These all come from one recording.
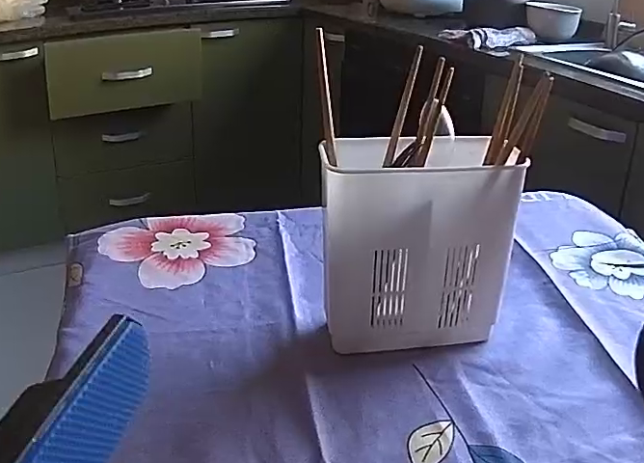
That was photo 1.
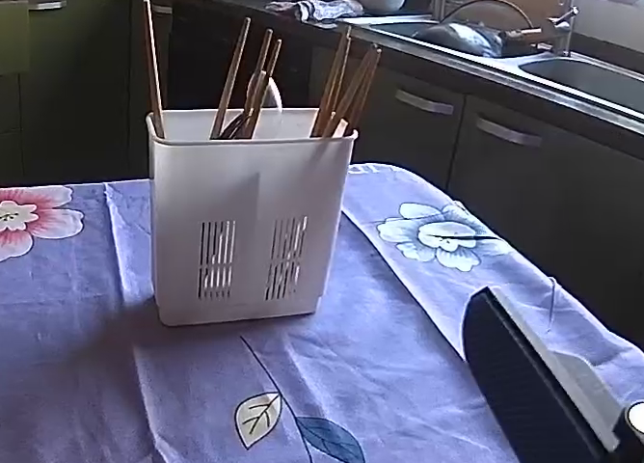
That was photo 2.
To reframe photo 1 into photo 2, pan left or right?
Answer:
Right
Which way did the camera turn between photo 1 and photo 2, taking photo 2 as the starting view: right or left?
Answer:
Left
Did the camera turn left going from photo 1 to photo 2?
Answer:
No
